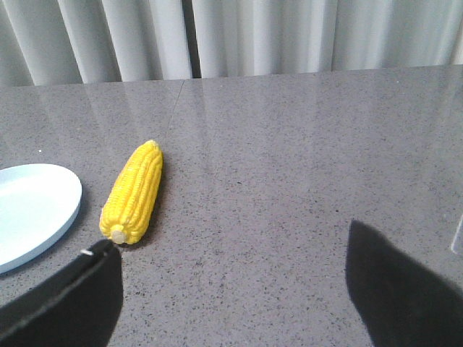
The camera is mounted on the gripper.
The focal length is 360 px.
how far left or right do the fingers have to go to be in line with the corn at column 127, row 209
11.0 cm to the left
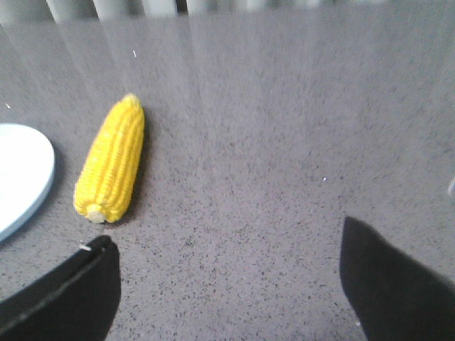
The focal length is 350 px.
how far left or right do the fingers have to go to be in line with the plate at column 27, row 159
23.2 cm to the left
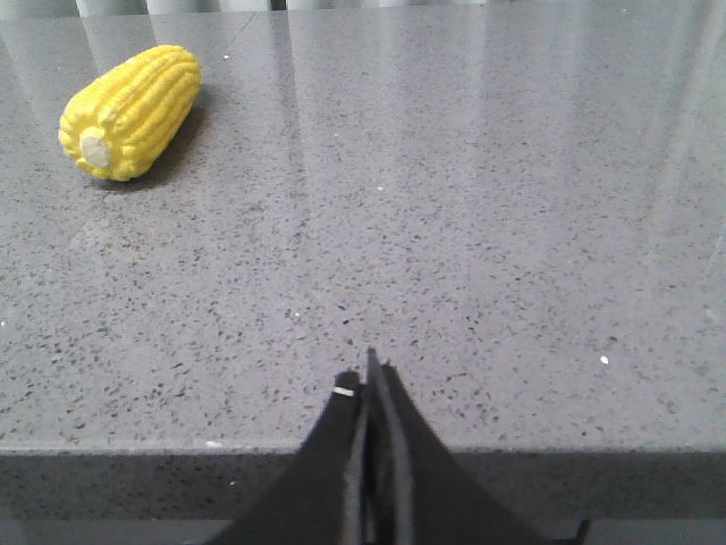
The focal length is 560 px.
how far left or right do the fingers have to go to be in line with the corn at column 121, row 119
12.7 cm to the left
